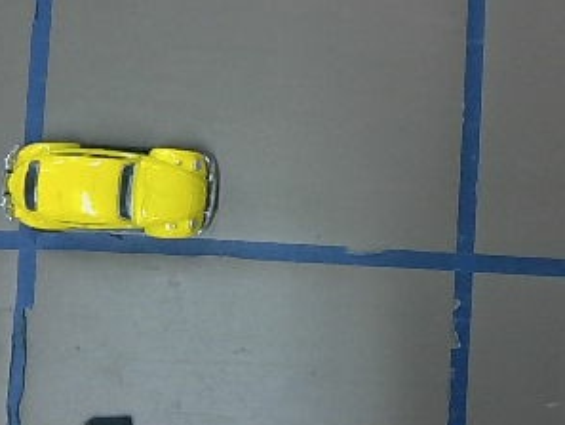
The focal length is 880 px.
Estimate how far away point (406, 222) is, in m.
0.486
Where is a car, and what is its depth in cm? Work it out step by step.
Pixel: (111, 189)
Edges: (7, 184), (217, 195)
Apparent size = √((217 − 7)² + (195 − 184)²) = 210 px
Real size ≈ 11.0 cm
Depth = focal length × real size ÷ apparent size = 880 × 11.0 ÷ 210 = 46.1 cm
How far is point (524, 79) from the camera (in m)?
0.489
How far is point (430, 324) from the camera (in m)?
0.483
